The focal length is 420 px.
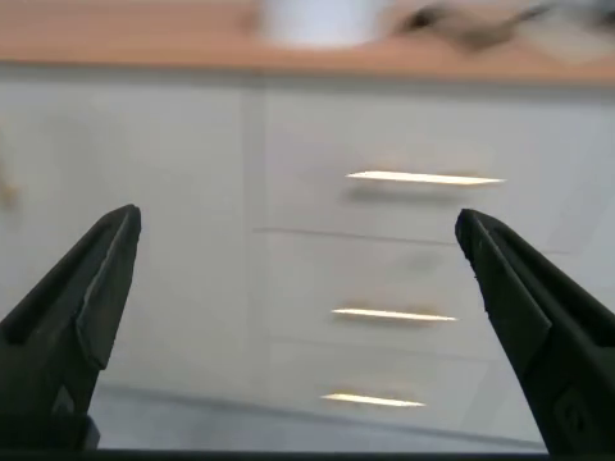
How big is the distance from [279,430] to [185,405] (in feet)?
0.729

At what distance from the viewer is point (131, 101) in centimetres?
50.2

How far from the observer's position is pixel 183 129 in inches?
20.64

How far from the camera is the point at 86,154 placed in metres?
0.545

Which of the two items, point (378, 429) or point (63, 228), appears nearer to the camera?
point (63, 228)

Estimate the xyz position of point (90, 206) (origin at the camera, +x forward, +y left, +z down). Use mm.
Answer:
(595, 323, -35)

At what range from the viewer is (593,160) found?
21.92 inches

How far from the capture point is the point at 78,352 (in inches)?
3.28

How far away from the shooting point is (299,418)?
0.933m

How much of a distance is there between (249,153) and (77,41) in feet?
0.795

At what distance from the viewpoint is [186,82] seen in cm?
48.9

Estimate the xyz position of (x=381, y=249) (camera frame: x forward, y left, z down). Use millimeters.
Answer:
(629, -106, 27)

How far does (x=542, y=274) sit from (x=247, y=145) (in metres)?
0.468

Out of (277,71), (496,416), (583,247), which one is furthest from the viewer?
(496,416)

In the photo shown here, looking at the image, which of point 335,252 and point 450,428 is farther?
point 450,428

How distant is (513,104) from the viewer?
20.07 inches

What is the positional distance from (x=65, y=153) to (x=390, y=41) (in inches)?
17.70

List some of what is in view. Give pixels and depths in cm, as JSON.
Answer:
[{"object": "drawers", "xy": [422, 179], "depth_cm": 54.8}, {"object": "white holder", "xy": [318, 19], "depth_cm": 45.7}]
